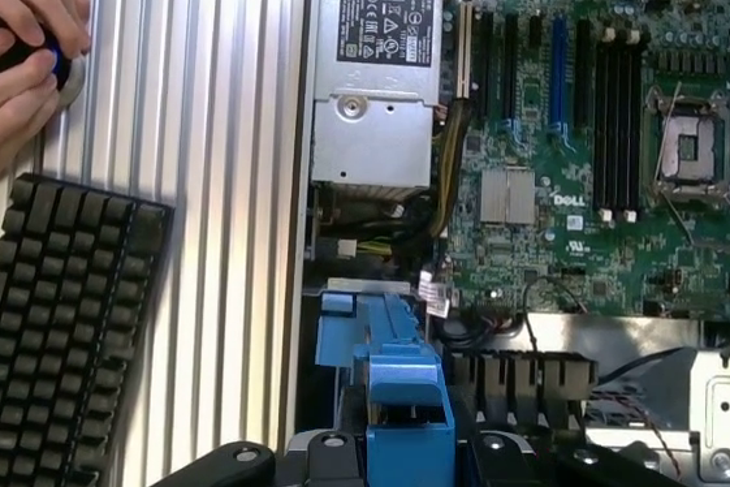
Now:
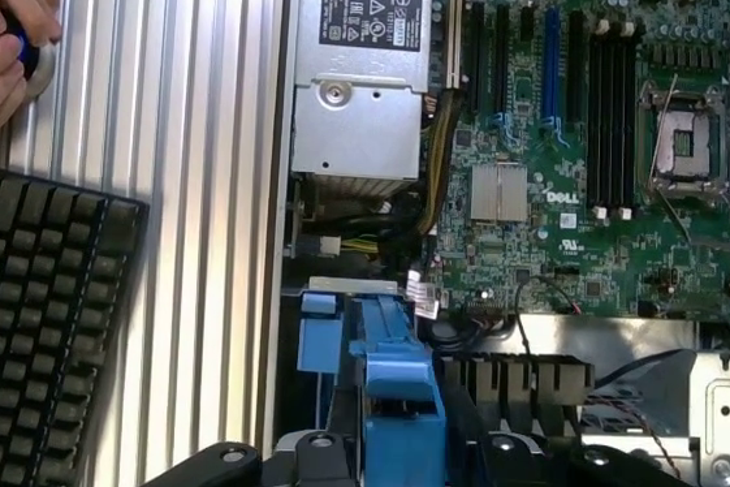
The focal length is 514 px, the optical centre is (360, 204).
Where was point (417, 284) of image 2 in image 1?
[428, 284]
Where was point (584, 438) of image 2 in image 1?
[588, 431]
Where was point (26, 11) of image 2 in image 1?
[62, 26]
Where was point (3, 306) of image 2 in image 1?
[40, 303]
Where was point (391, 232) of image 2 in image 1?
[403, 234]
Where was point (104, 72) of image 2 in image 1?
[131, 81]
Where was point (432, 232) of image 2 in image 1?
[443, 234]
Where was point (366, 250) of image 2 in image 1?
[380, 252]
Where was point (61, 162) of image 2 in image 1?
[91, 167]
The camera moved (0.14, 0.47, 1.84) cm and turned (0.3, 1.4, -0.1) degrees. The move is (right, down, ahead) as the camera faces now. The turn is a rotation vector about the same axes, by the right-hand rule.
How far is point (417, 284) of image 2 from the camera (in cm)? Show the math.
Same point in image 1: (428, 284)
Lens distortion: small
With the camera's turn undone = (428, 284) rotated by (-0.3, -1.4, 0.1) degrees = (415, 287)
Parallax in y = 287 - 284 = 3 px, too small to triangulate
Depth ~ 33.2 cm
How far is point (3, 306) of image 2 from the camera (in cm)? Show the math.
Same point in image 1: (40, 303)
Lens distortion: small
With the camera's turn undone = (40, 303) rotated by (-0.3, -1.4, 0.1) degrees = (22, 307)
Parallax in x = 22 - 3 = 19 px
Pixels from centre = 22 - 360 = -338 px
Depth = (focal length * move right - pixels from centre * move ahead) / parallax = (514 * 0.14 - (-338) * 1.84) / 19 = (71.96 - (-621.92)) / 19 = 693.88 / 19 = 36.5 cm
